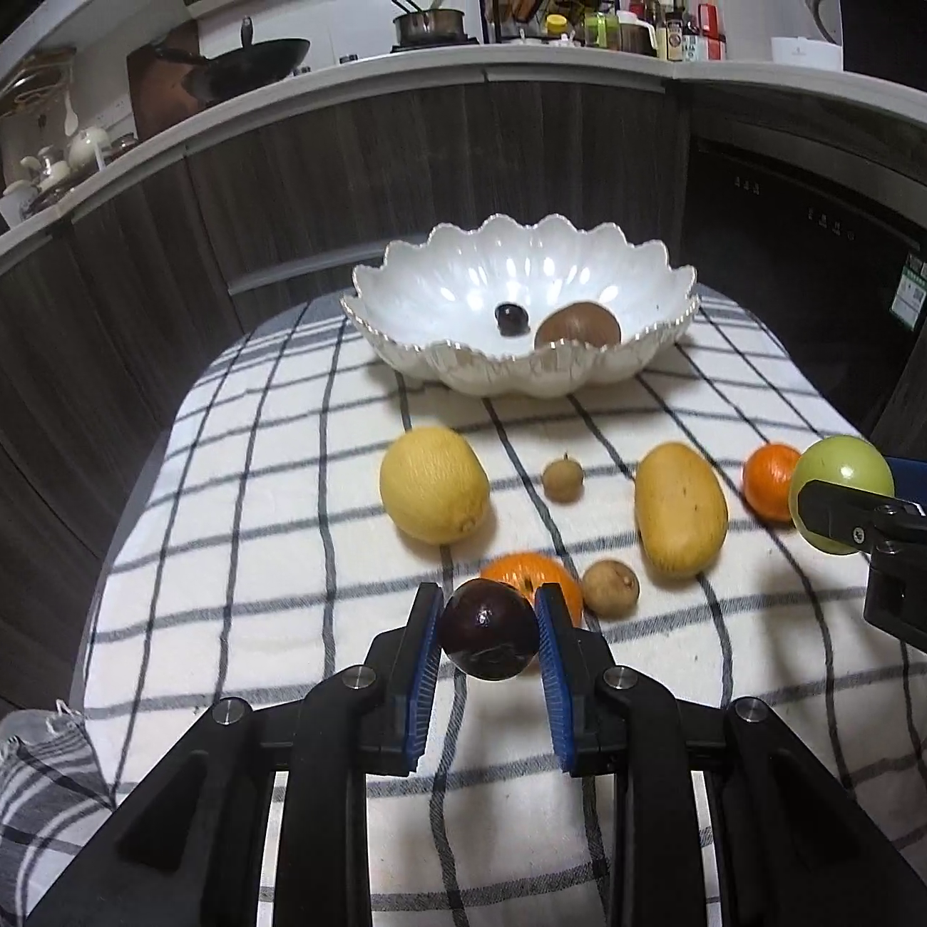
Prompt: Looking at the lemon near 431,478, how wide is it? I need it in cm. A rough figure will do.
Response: 5

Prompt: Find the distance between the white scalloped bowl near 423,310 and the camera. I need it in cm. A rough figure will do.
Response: 38

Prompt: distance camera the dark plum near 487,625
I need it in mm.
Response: 103

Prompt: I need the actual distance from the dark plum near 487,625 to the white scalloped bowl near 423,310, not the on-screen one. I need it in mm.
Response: 347

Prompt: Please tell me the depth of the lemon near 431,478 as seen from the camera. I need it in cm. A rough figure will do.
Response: 20

